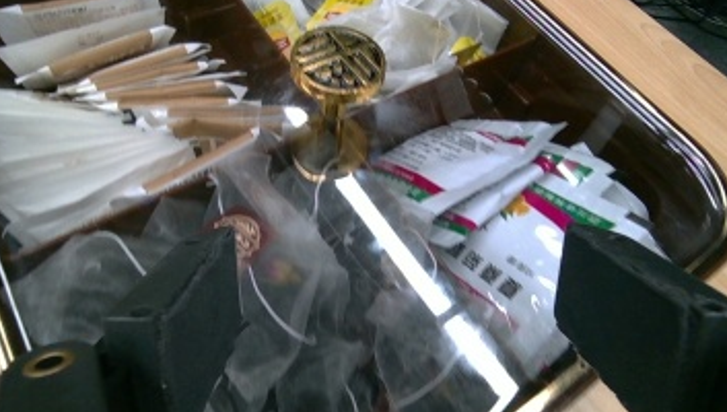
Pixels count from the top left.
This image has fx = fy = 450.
(1) Tell me how far into the scene pixel [655, 229] sits, measured from the camera. Use mm. Just the number.
Solution: 206
(2) Which lies at the greater depth: pixel [64, 21] or pixel [330, 172]?
Solution: pixel [64, 21]
(3) I want to know how far pixel [330, 310] is from the camera. Use mm. Just the number.
Solution: 139
(4) I wonder if pixel [95, 297] is further away from the camera than pixel [536, 266]. Answer yes or no.
Solution: No
(5) What's the camera's distance to pixel [5, 104], in mm? Just the number.
Solution: 164
(6) distance pixel [330, 310] and pixel [655, 229]
Use mm. Just the number.
Solution: 161
